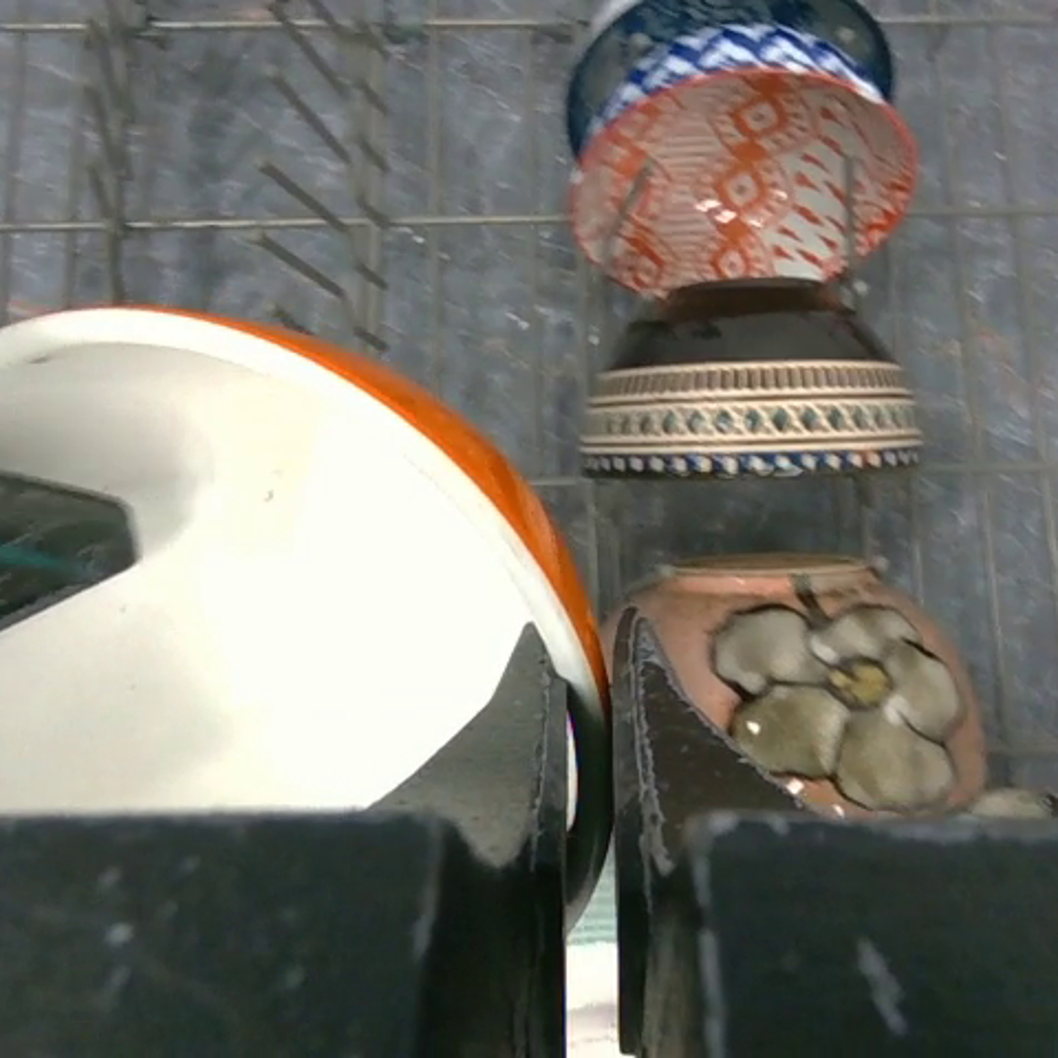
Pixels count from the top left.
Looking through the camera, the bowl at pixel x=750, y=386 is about 26.8 cm away.
